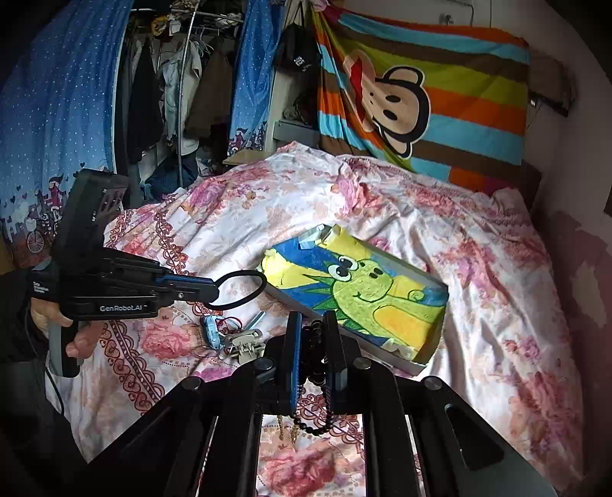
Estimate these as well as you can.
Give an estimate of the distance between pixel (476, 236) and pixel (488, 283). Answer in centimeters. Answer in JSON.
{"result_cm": 31.1}
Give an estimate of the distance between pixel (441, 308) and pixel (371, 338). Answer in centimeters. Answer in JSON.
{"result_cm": 20.1}
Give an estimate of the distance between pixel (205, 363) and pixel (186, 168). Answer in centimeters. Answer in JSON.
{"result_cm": 127.5}
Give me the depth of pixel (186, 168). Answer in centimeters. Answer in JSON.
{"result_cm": 120.3}
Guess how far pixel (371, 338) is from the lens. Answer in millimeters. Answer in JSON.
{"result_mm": 325}
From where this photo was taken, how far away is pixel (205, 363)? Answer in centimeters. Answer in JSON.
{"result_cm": 29.9}
